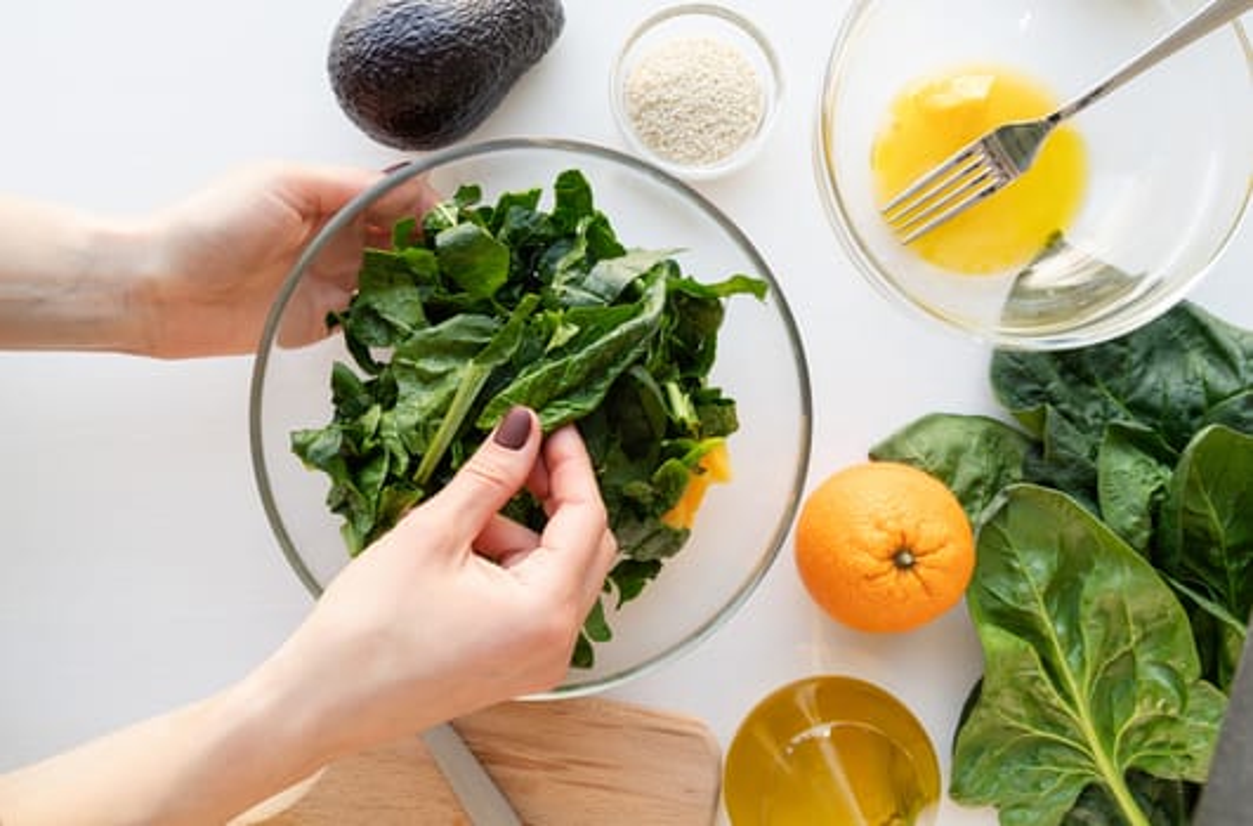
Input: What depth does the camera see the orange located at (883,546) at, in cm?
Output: 81.7
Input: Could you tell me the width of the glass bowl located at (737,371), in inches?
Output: 8.8
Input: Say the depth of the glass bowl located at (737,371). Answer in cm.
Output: 83.8
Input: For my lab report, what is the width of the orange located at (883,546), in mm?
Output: 73
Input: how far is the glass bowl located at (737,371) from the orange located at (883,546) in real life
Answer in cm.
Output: 9.3
